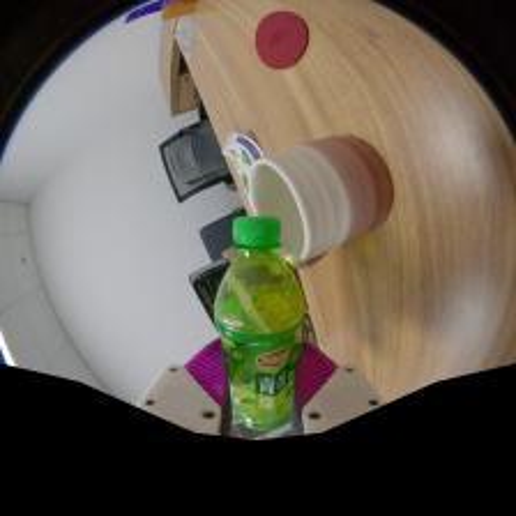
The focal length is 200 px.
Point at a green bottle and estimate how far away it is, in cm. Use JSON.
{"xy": [261, 323], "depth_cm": 9.3}
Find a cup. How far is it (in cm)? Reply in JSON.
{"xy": [312, 192], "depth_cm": 9.6}
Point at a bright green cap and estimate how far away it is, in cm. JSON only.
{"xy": [254, 231], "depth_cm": 9.8}
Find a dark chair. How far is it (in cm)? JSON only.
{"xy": [196, 160], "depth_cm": 91.2}
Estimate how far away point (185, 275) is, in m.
1.47
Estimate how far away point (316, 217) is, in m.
0.10
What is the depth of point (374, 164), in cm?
10.8
